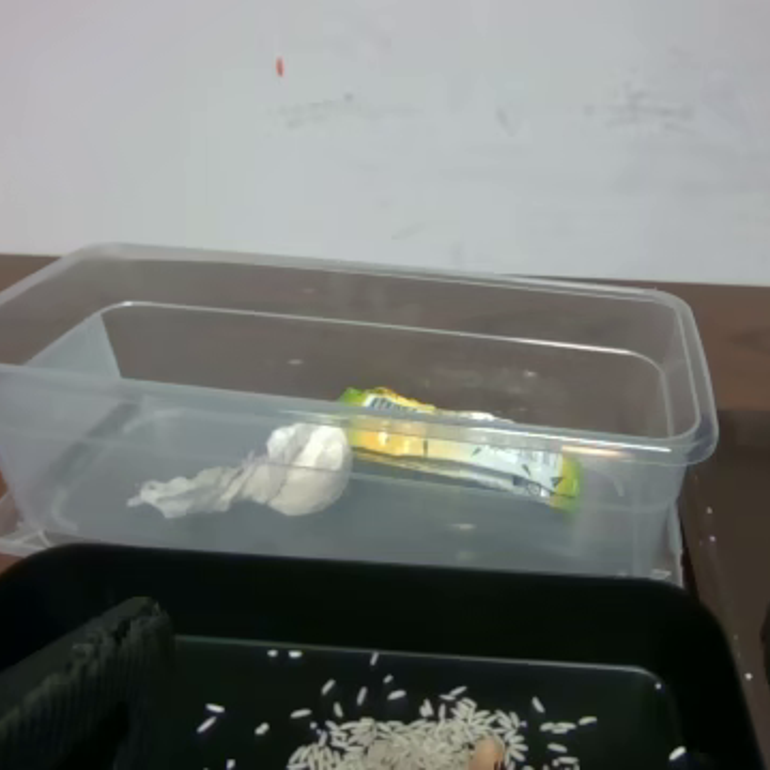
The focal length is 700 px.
For the TCP to aim directly at the black tray at (604, 644), the required in-plane correction is 5.5cm right and 13.9cm down.
Depth-wise, along the approach, the black tray at (604, 644) lies in front of the fingers by 12.9cm.
